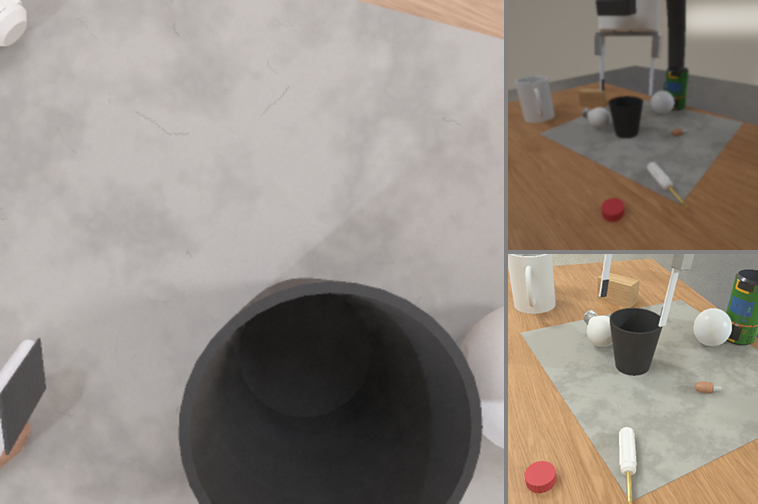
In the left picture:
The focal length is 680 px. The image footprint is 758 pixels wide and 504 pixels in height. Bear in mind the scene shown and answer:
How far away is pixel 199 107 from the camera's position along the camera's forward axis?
251mm

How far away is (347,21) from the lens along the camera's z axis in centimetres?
24.8

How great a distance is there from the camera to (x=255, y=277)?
25.9 centimetres

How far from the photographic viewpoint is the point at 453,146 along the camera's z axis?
25.3 cm

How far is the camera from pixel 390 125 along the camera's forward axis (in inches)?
9.93

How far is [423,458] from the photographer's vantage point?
0.202 meters

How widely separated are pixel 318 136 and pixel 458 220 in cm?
6.2

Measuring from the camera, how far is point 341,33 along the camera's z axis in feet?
0.814

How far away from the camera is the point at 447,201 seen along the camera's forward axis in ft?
0.839

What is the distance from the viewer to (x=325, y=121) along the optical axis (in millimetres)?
252

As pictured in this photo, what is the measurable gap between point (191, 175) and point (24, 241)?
68mm

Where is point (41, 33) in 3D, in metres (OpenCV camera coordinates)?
(-0.077, -0.080, 0.247)

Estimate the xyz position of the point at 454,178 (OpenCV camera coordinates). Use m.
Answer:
(0.076, -0.028, 0.255)

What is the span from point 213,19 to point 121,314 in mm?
115

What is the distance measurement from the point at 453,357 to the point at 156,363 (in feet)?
0.407

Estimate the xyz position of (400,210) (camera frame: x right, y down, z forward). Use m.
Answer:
(0.056, -0.016, 0.256)
